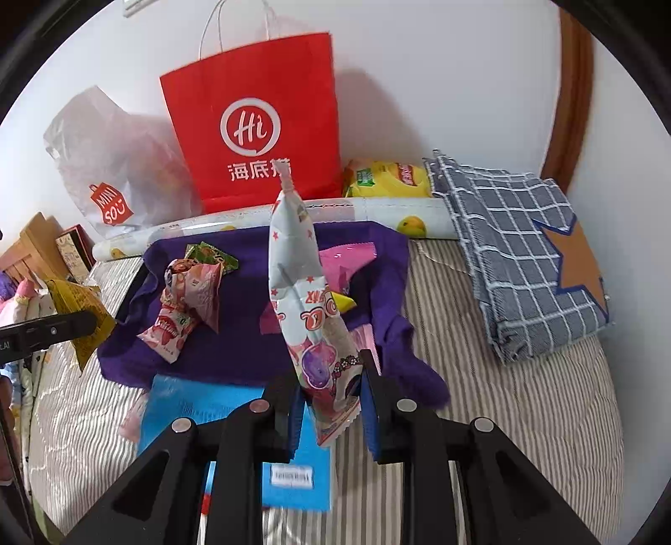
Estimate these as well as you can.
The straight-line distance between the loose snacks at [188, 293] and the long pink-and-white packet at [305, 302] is 0.180m.
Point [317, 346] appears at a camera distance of 0.096m.
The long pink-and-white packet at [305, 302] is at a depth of 0.094m.
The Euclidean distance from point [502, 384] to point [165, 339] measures 0.355m.
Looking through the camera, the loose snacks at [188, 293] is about 0.221m away.
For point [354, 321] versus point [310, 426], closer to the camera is point [310, 426].
